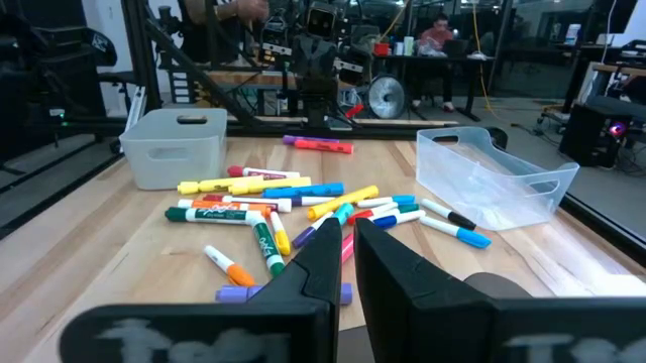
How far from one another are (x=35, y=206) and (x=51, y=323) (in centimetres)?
23.4

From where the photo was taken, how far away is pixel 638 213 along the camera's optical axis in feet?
7.144

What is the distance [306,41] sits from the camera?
0.542 m

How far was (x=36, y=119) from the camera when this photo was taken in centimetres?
71.6

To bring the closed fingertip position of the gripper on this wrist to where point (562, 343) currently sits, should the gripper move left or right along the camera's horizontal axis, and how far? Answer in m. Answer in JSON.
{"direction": "right", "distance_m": 0.017}

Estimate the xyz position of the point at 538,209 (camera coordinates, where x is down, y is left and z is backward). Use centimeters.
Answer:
(3.7, -28.3, -42.4)

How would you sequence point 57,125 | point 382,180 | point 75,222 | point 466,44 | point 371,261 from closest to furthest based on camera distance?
point 371,261 → point 75,222 → point 382,180 → point 57,125 → point 466,44

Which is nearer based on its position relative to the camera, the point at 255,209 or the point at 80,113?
the point at 255,209

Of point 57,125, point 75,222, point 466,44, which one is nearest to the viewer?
point 75,222

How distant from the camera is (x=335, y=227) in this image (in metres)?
0.098

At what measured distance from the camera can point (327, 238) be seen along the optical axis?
0.289 ft

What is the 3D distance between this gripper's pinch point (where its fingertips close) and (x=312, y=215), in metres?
0.324

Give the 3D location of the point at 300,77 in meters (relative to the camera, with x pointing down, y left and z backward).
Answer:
(-0.173, 0.034, -0.551)

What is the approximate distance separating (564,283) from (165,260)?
0.417 m

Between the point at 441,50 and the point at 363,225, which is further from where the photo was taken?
the point at 441,50

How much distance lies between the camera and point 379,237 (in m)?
0.090

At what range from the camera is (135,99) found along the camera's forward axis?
2.240 feet

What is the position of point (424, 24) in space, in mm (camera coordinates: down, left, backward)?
(-1970, -1312, -4131)

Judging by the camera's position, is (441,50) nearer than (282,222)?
No

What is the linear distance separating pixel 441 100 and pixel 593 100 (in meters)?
1.686

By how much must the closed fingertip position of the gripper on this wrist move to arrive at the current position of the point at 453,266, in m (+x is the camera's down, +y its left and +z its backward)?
(0.074, -0.134, -0.246)

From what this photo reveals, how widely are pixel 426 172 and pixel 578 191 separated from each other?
2.657 meters

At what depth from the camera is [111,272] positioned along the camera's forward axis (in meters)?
0.330

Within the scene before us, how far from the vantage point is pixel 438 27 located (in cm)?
398.7

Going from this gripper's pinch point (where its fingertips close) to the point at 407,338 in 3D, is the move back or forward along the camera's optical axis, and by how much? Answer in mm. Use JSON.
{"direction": "back", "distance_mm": 45}

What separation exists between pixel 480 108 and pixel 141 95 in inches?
190.40

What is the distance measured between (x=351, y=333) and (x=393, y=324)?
0.732 feet
